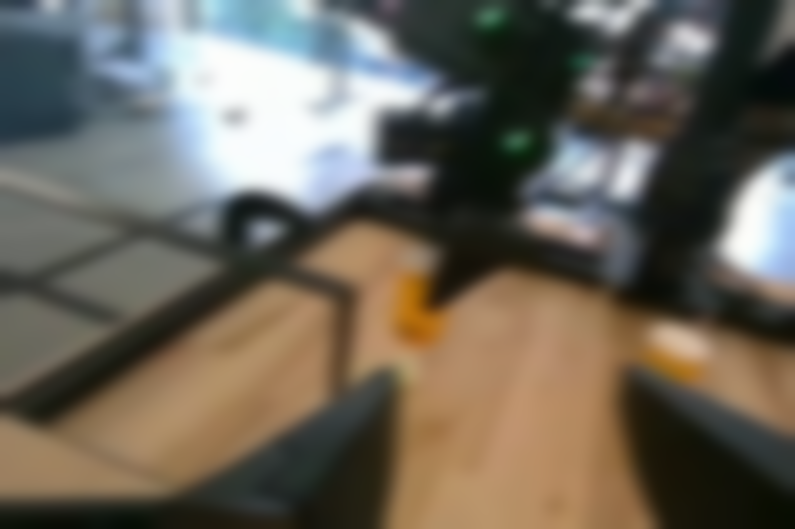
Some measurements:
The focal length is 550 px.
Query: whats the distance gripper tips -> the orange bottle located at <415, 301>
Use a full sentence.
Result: Measured at the fingertips, my distance to the orange bottle located at <415, 301> is 12.1 in.
